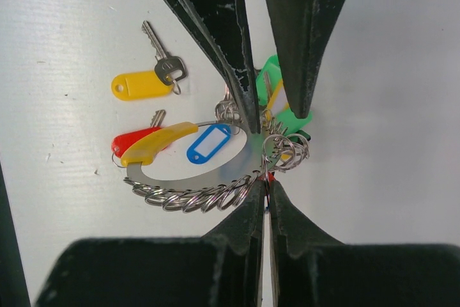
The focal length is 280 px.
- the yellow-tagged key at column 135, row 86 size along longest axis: 0.040 m
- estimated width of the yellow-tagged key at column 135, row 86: 0.022 m
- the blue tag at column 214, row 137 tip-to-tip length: 0.049 m
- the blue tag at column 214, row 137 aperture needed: 0.021 m
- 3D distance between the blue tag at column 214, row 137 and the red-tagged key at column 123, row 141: 0.077 m
